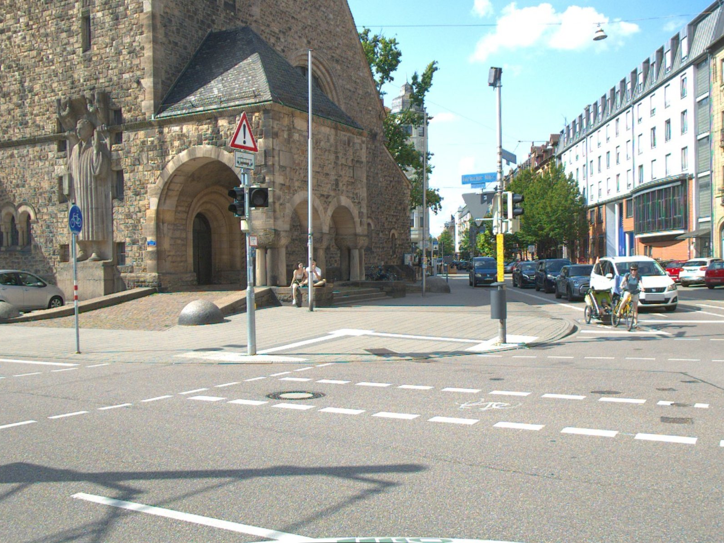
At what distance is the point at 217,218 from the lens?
3191 cm

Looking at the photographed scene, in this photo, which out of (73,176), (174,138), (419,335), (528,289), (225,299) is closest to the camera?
(419,335)

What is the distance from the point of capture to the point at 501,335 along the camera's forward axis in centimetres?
1633

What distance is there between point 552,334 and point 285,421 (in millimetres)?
10933

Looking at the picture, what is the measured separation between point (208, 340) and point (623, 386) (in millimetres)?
9574

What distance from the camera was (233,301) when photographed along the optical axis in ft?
74.9

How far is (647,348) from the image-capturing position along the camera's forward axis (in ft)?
46.3

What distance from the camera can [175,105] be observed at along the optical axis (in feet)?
89.9

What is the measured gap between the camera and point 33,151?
30898 mm

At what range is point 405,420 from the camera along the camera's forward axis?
7.74 metres

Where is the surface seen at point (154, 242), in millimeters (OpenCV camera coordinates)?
(-7931, -1055, 27852)

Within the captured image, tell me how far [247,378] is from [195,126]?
17621mm

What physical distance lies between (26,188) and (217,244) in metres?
8.38

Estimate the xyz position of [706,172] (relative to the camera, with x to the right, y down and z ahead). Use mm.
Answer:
(25656, -7049, 54689)

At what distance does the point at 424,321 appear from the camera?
64.2 feet

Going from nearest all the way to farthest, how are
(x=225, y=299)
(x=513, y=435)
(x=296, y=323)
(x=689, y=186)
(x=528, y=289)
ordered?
1. (x=513, y=435)
2. (x=296, y=323)
3. (x=225, y=299)
4. (x=528, y=289)
5. (x=689, y=186)

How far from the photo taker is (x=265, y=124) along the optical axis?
25.2 meters

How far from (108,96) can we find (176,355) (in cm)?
1767

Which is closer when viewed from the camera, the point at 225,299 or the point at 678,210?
the point at 225,299

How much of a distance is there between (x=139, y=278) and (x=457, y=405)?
71.7 ft

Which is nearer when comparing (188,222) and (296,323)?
(296,323)

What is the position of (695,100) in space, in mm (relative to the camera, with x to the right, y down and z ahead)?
(25525, -12515, 56090)
